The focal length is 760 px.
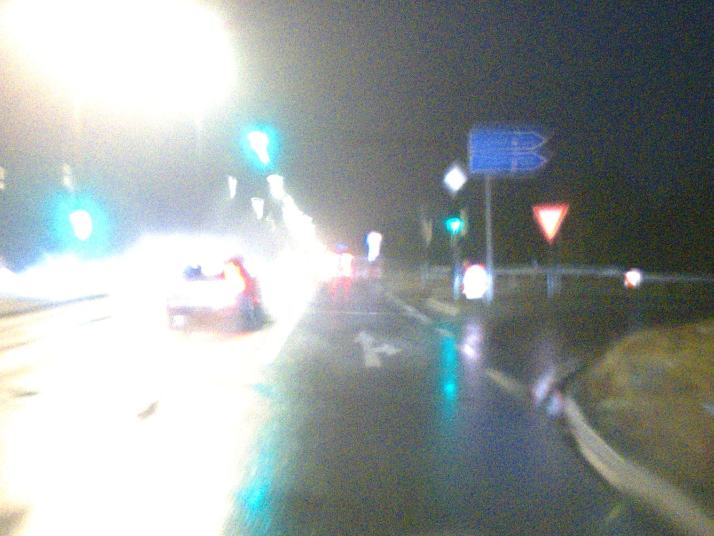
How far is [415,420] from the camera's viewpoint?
711 cm

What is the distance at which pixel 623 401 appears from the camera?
7.44m

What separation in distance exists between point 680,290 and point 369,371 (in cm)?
2611

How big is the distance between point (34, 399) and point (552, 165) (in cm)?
2020

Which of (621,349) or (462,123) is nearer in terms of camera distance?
(621,349)

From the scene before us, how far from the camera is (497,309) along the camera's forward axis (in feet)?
70.1

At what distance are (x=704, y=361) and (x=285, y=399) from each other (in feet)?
18.0

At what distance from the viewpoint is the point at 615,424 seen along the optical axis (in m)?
6.41

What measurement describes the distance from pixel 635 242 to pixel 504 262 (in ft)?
42.5

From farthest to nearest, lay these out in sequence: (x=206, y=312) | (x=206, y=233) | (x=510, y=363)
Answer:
(x=206, y=233) → (x=206, y=312) → (x=510, y=363)

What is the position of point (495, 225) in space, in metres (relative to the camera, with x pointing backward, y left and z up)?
(-23.20, -4.23, 1.23)

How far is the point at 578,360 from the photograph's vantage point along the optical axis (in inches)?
443

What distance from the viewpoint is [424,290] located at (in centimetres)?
2348

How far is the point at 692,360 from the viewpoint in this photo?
32.1ft

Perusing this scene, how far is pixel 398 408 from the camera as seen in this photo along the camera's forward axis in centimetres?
760

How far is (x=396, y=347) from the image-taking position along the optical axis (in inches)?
492

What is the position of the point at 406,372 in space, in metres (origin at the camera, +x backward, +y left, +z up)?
(-9.93, -0.65, -1.29)

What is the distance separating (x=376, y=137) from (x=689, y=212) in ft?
136

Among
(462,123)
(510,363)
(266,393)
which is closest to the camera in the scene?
(266,393)

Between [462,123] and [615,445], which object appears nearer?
[615,445]

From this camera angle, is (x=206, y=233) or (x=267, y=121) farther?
(x=206, y=233)

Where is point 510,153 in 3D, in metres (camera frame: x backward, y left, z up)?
(-24.96, -5.06, 3.60)

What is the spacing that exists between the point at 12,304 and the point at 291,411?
13.8 metres
